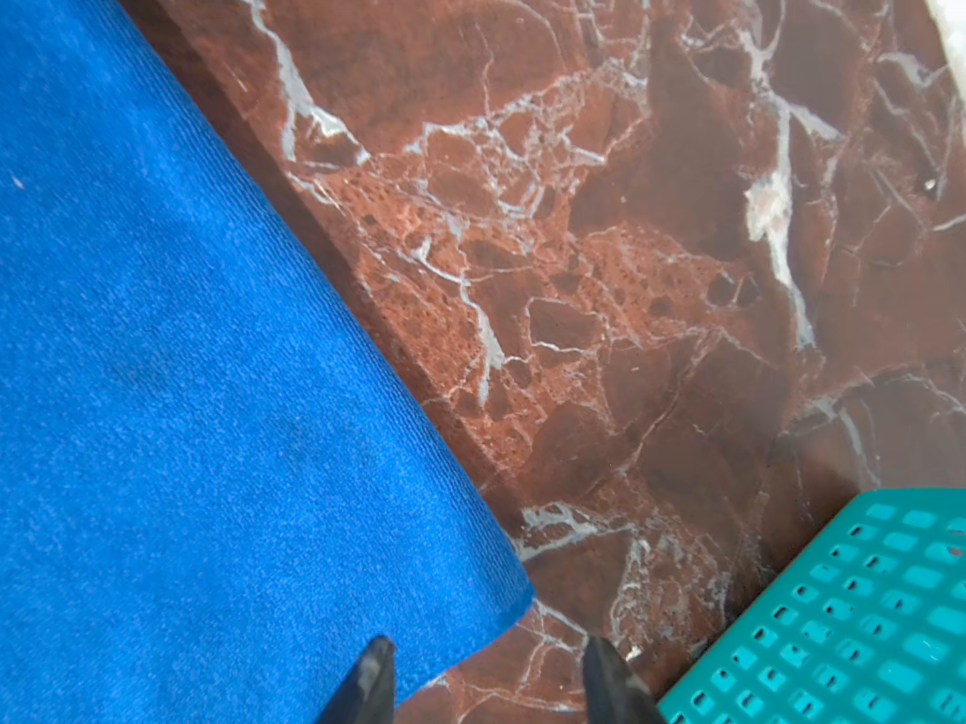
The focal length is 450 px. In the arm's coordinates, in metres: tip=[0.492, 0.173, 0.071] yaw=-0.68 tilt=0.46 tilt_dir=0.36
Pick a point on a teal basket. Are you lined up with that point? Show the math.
Teal basket: pixel (927, 665)
Going straight down, the gripper lands at: (440, 556)
Error right in the image ≈ 0.122 m
Error up in the image ≈ -0.017 m
Image right, in the arm's axes = (cos(yaw), sin(yaw)) = (cos(-0.68), sin(-0.68)) = (0.778, -0.629)
Image up, in the arm's axes = (-sin(yaw), cos(yaw)) = (0.629, 0.778)
Move = error right × image right + error up × image up = 0.122 × (0.778, -0.629) + (-0.017) × (0.629, 0.778) = (0.084, -0.090) m
Target = tip + move = (0.492, 0.173) + (0.084, -0.090) = (0.576, 0.083) m
Length of the move = √(0.084² + (-0.090)²) = 0.123 m
Lined up (within 0.02 m)? 0.123 ≥ 0.02, so no
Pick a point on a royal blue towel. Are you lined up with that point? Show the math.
Royal blue towel: pixel (170, 495)
Going straight down, the gripper lands at: (440, 556)
Error right in the image ≈ -0.077 m
Error up in the image ≈ 0.022 m
Image right, in the arm's axes = (cos(yaw), sin(yaw)) = (cos(-0.68), sin(-0.68)) = (0.778, -0.629)
Image up, in the arm's axes = (-sin(yaw), cos(yaw)) = (0.629, 0.778)
Move = error right × image right + error up × image up = -0.077 × (0.778, -0.629) + 0.022 × (0.629, 0.778) = (-0.046, 0.066) m
Target = tip + move = (0.492, 0.173) + (-0.046, 0.066) = (0.446, 0.239) m
Length of the move = √((-0.046)² + 0.066²) = 0.080 m
Lined up (within 0.02 m)? 0.080 ≥ 0.02, so no
